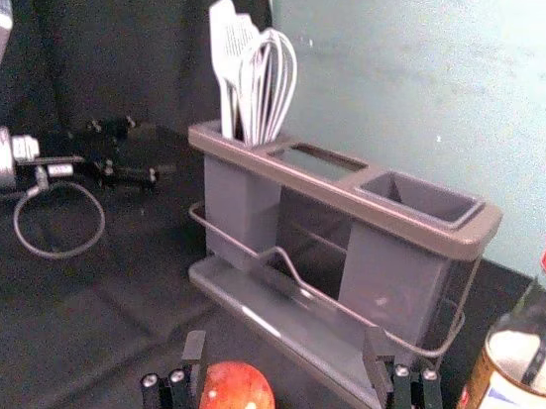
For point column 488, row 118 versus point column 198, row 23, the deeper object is point column 198, row 23.
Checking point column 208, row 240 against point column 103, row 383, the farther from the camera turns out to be point column 208, row 240.
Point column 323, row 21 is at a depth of thirty-three inches.
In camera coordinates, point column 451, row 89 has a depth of twenty-eight inches.
